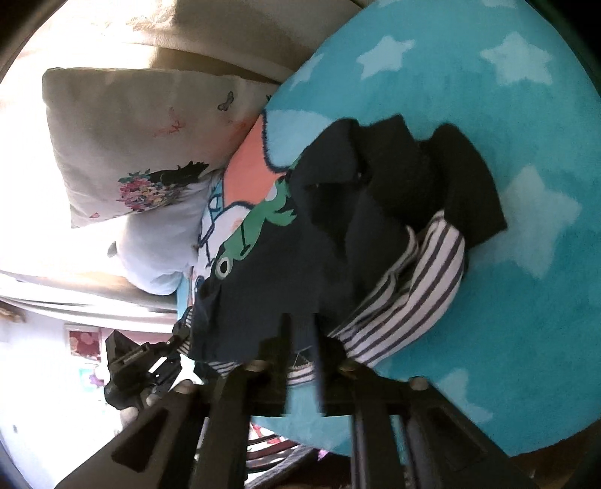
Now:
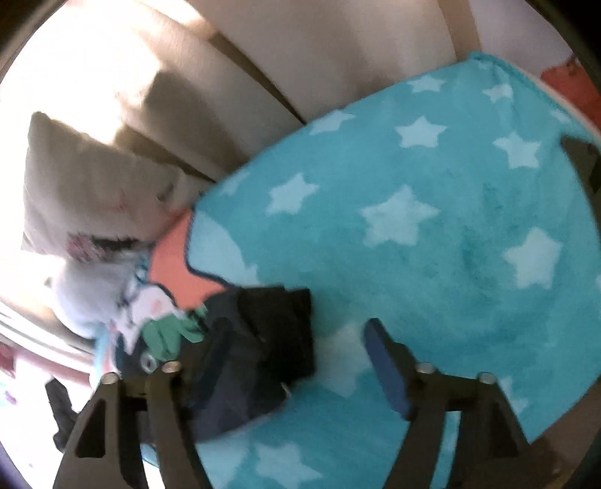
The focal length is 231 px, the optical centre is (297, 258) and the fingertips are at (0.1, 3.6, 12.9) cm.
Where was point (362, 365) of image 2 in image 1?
[560, 221]
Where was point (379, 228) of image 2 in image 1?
[507, 68]
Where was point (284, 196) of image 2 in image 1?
[376, 58]
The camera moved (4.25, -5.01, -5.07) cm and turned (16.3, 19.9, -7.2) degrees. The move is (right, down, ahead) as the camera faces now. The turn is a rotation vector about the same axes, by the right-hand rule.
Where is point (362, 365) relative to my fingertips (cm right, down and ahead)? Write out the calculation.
Same point in image 1: (560, 221)
Lens distortion: too large to triangulate
Estimated depth ~ 13.7 cm
Right of the camera ~ 4.3 cm
Down from the camera ~ 7.1 cm
From the fingertips = (right, down, depth) - fingertips = (4.3, 7.1, 13.7) - (0.1, 3.6, 12.9) = (4.2, 3.5, 0.8) cm
Would the fingertips close on that exact spot? no
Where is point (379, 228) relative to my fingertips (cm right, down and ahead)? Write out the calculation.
Same point in image 1: (507, 68)
Lens distortion: too large to triangulate
Estimated depth ~ 17.0 cm
Right of the camera ~ 6.3 cm
Down from the camera ~ -2.3 cm
From the fingertips = (right, down, depth) - fingertips = (6.3, -2.3, 17.0) - (0.1, 3.6, 12.9) = (6.2, -5.9, 4.1) cm
Would the fingertips close on that exact spot? no
